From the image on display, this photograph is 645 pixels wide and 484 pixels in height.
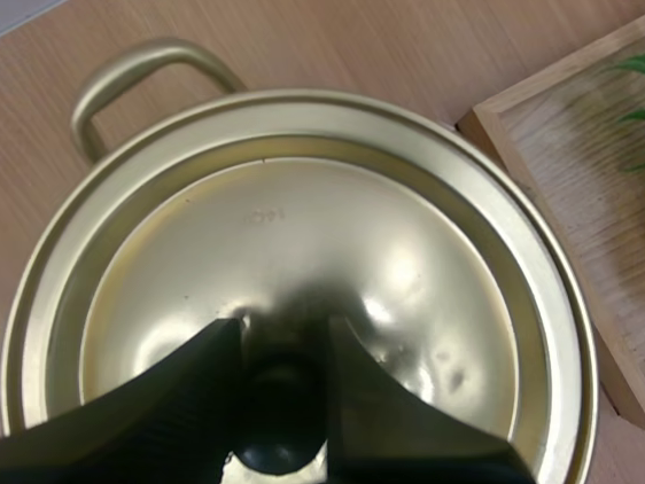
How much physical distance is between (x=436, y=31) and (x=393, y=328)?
0.158 m

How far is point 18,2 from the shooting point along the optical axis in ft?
0.715

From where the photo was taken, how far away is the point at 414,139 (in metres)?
0.137

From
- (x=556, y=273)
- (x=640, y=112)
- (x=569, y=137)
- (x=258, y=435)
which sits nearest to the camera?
(x=258, y=435)

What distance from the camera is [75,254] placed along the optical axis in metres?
0.140

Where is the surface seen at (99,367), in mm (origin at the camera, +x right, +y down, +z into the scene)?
(-71, 40, 144)

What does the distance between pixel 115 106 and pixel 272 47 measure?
8.2 centimetres

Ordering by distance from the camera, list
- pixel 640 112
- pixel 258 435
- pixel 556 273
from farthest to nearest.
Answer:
pixel 640 112, pixel 556 273, pixel 258 435

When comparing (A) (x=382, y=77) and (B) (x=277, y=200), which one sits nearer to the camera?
(B) (x=277, y=200)

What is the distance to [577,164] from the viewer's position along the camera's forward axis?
0.666 feet

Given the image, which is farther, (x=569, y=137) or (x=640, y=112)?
(x=569, y=137)

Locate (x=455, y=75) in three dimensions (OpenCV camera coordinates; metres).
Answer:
(0.065, -0.082, 0.217)

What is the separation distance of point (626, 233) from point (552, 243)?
0.096 m

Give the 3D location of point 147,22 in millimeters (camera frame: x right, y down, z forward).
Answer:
(-87, -110, 222)

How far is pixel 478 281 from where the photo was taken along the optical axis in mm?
141

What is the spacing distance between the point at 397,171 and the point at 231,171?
0.174 ft

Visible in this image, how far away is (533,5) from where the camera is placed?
216 mm

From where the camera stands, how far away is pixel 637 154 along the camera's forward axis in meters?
0.203

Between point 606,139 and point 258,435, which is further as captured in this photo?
point 606,139

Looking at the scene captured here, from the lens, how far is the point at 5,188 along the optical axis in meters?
0.218

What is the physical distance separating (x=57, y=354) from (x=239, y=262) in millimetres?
64

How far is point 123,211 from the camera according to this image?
0.141 m

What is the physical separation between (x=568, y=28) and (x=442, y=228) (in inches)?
5.96
